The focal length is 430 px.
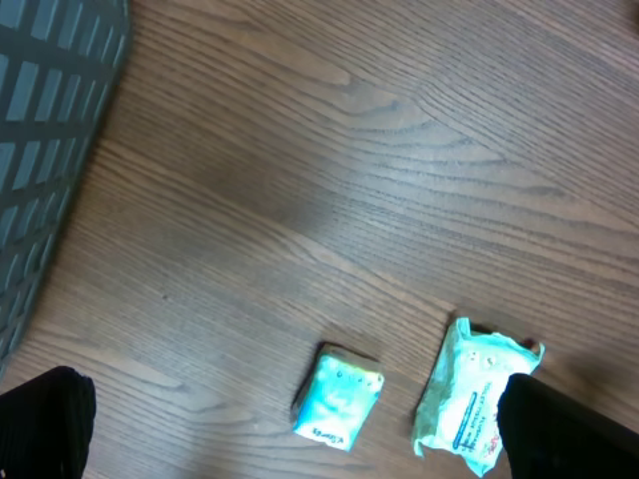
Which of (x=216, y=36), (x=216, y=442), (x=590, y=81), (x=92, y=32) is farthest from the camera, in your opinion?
(x=216, y=442)

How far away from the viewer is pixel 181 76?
308 mm

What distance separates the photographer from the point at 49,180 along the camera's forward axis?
0.237m

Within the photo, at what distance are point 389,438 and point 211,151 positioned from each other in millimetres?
287

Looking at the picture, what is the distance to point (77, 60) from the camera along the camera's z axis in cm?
21.0

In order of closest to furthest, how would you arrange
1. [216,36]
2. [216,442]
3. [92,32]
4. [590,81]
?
1. [92,32]
2. [216,36]
3. [590,81]
4. [216,442]

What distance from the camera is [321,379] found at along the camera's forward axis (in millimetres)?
338

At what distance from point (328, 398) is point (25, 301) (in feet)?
0.771

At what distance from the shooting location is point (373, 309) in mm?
355

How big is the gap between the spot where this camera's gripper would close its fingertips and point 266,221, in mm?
247

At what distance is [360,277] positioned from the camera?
1.143 feet

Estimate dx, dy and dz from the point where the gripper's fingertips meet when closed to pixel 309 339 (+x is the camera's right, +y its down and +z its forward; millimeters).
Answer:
(-2, 49, 263)

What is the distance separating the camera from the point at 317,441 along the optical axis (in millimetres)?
381

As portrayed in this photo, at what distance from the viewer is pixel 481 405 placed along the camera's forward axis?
348 mm

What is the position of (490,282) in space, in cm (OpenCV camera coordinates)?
(13.7, 3.5, 35.5)

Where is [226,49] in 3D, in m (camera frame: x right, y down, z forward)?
(-0.067, -0.136, 0.306)

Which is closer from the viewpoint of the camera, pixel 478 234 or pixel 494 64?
pixel 494 64

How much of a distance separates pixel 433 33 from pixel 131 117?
0.227 meters

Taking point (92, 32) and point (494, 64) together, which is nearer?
point (92, 32)

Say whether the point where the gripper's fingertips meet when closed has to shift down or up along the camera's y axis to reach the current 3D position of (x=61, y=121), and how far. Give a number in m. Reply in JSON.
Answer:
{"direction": "up", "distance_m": 0.097}

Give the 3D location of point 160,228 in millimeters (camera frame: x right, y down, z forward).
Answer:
(-124, -9, 331)

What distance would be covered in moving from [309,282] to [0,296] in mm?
209

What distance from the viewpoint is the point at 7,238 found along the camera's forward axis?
217mm

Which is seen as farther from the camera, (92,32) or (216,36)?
(216,36)

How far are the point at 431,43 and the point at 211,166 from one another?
7.20 inches

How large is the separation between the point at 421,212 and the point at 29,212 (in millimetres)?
263

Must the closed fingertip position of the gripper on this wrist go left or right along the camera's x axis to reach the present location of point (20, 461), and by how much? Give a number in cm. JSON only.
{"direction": "left", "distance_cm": 4.6}
